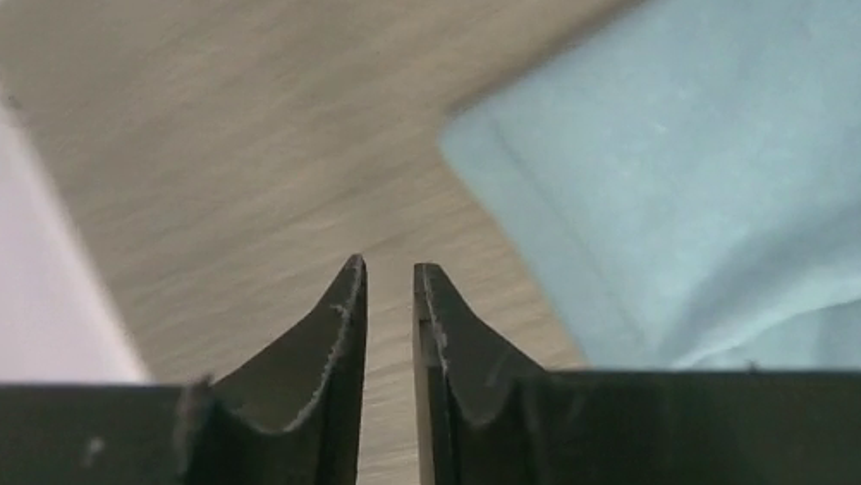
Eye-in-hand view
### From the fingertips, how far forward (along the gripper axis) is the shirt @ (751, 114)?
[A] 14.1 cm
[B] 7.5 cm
B

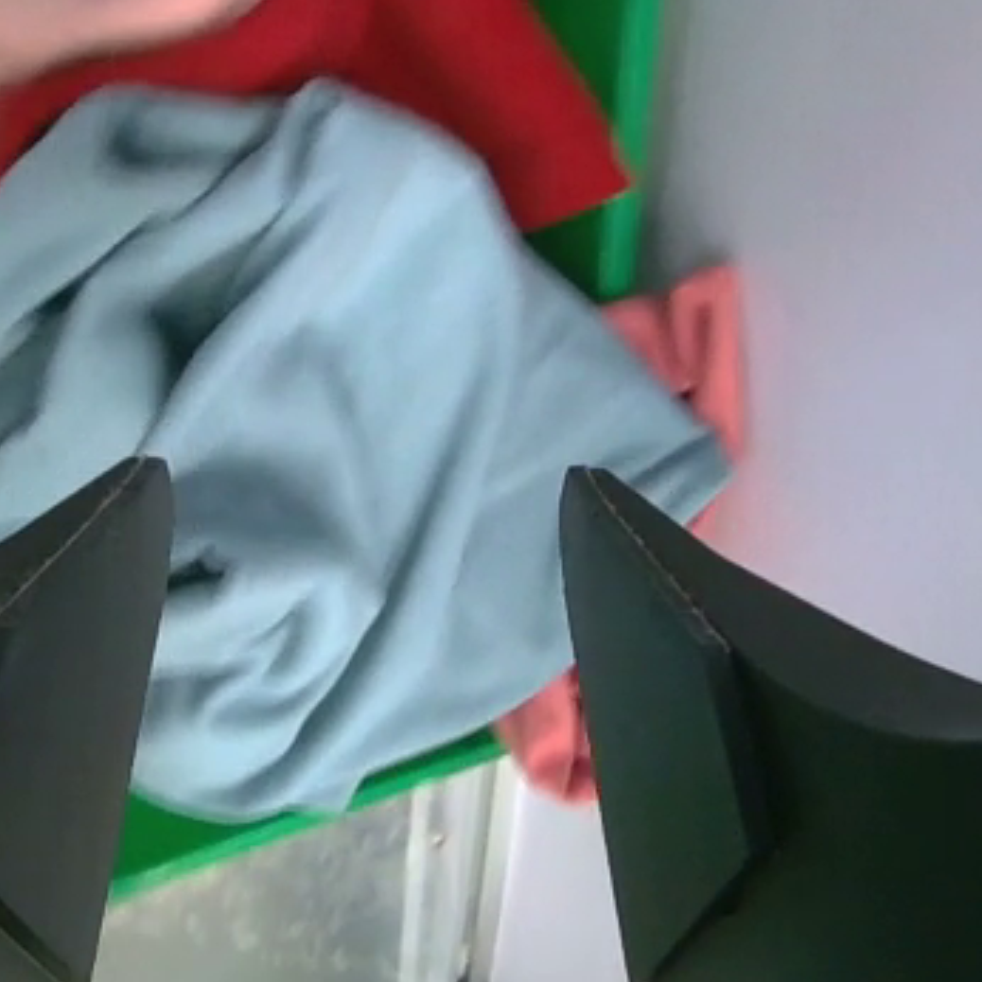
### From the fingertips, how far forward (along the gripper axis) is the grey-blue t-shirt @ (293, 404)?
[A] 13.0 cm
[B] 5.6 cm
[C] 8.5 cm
C

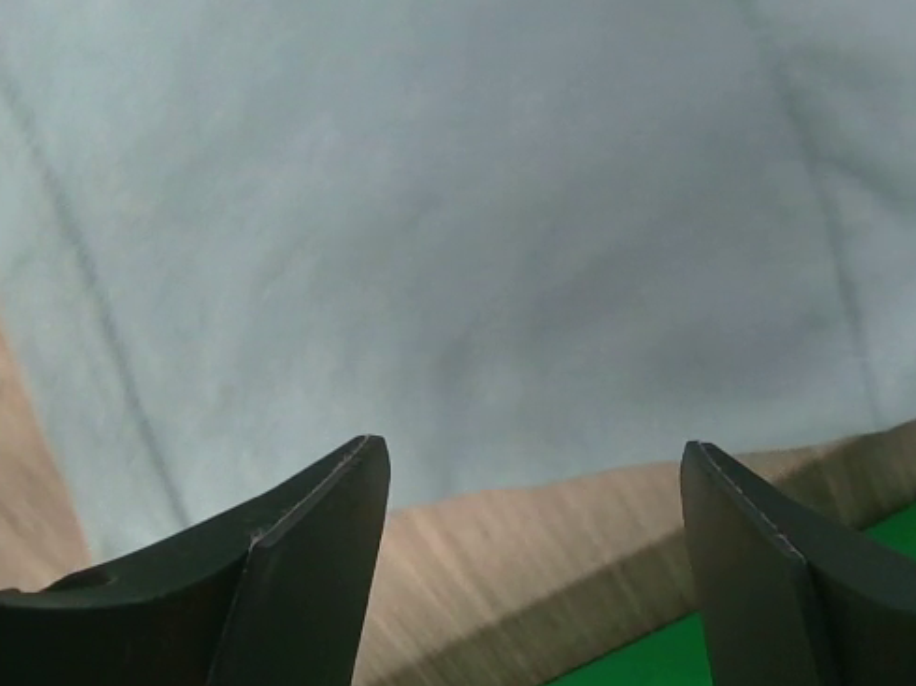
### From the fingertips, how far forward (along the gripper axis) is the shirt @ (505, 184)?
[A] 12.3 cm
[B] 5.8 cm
B

